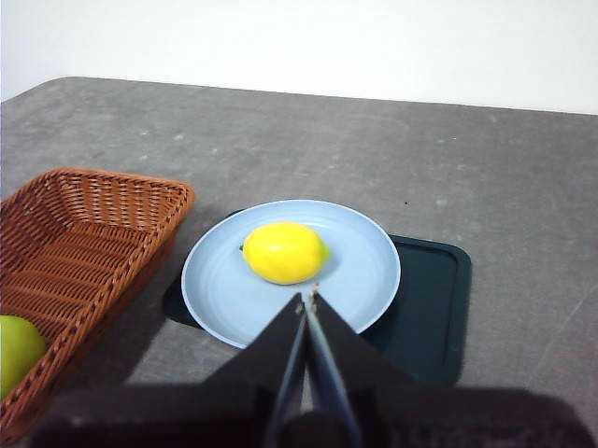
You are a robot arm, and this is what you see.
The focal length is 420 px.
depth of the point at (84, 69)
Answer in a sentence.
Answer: Seen from the camera, the point at (84, 69) lies at a depth of 89.2 centimetres.
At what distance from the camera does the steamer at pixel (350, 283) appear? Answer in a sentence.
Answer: I don't see any steamer in this image.
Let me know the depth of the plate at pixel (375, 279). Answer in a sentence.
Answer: Looking through the camera, the plate at pixel (375, 279) is about 38.5 centimetres away.
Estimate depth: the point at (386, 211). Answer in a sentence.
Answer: Seen from the camera, the point at (386, 211) lies at a depth of 48.6 centimetres.
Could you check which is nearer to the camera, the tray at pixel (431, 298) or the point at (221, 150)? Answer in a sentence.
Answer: In the depth comparison of the tray at pixel (431, 298) and the point at (221, 150), the closer one is the tray at pixel (431, 298).
